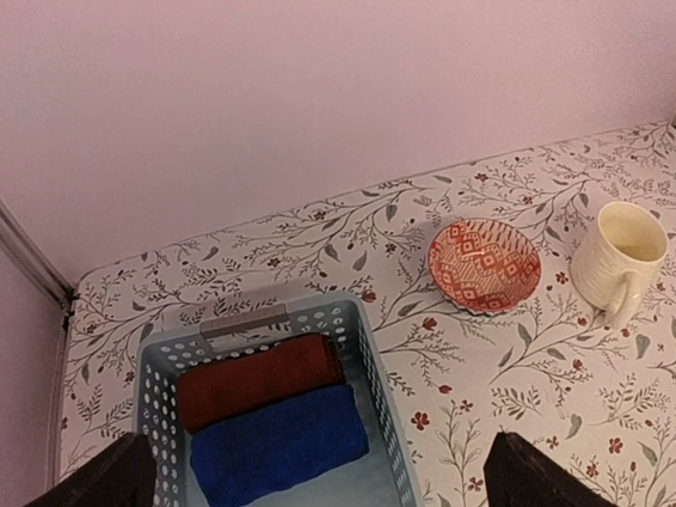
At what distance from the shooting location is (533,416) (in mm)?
333

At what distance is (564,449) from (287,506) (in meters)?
0.256

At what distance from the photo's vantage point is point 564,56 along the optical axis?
18.78 inches

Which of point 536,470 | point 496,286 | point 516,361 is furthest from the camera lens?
point 496,286

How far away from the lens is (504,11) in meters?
0.413

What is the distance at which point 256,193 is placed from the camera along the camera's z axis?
1.713 feet

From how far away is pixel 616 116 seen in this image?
58.3 cm

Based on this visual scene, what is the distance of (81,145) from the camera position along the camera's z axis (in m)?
0.398

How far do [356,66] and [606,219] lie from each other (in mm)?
330

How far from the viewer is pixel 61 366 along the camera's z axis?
439 mm

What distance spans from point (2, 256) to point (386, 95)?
0.545m

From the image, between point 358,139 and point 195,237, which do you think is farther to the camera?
point 195,237

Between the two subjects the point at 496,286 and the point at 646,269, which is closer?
the point at 646,269

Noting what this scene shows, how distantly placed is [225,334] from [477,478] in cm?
26.0

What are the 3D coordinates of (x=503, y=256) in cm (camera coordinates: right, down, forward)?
(18.4, 0.3, 42.8)

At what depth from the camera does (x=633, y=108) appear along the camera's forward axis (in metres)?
0.576

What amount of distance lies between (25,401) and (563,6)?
0.863 metres

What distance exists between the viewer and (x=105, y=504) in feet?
0.220

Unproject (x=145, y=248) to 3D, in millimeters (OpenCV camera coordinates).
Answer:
(-273, -8, 533)

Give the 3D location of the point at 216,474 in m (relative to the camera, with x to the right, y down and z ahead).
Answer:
(-0.093, 0.173, 0.277)

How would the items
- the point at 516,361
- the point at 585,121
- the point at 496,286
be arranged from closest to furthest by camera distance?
the point at 516,361, the point at 496,286, the point at 585,121

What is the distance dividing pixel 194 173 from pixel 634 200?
24.35 inches

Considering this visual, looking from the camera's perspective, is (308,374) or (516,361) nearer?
(308,374)
